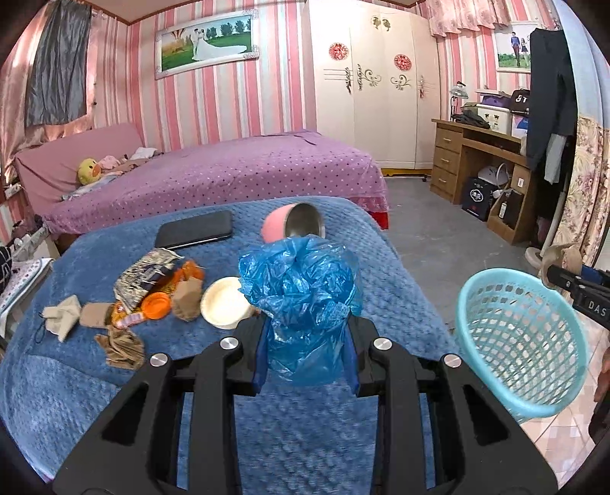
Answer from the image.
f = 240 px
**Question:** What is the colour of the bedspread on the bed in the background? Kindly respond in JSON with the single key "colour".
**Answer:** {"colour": "purple"}

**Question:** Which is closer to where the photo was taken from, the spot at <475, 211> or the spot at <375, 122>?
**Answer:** the spot at <475, 211>

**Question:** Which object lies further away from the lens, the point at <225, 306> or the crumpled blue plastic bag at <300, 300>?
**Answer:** Probably the point at <225, 306>.

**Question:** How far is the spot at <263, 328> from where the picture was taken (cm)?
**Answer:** I'd say 9.1 centimeters.

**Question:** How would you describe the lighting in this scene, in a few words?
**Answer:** Bright and fairly even

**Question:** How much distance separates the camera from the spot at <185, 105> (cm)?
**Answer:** 226.0 centimeters or so.

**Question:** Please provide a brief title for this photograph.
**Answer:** Robotic gripper at work in a bedroom

